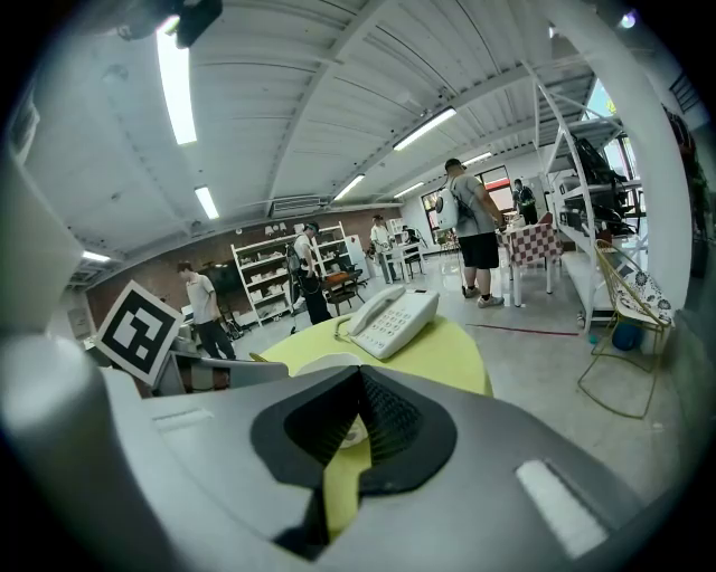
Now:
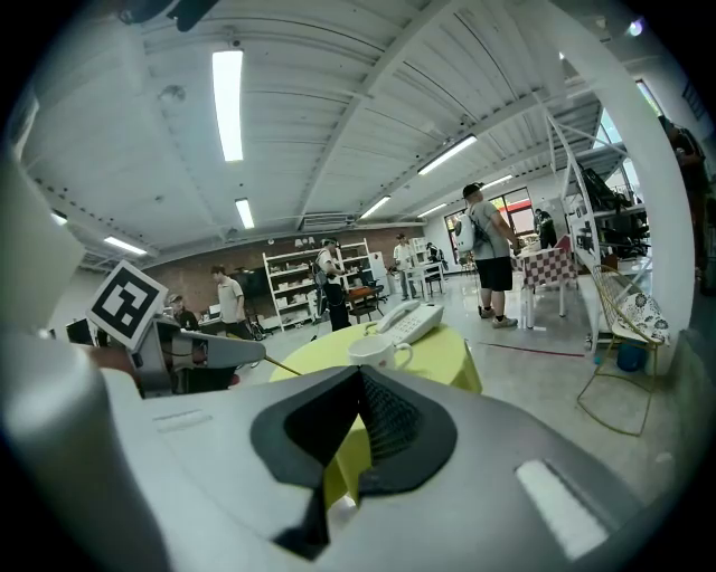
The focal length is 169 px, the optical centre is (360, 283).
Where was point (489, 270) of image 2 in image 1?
[474, 248]
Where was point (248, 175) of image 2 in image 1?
[207, 160]
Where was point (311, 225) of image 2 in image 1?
[281, 210]
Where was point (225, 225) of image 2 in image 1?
[188, 217]
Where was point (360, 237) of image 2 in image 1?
[335, 220]
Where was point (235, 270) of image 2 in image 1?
[204, 266]
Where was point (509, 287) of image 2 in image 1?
[495, 264]
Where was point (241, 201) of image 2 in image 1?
[200, 189]
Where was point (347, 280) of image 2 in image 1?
[324, 267]
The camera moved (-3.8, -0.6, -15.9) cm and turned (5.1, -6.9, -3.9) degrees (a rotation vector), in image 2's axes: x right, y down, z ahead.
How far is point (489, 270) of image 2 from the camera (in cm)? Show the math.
Same point in image 1: (474, 248)
Lens distortion: too large to triangulate
Depth by eye: about 152.6 cm
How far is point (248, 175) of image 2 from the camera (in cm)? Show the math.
Same point in image 1: (207, 160)
Lens distortion: too large to triangulate
Depth by eye: about 192.1 cm
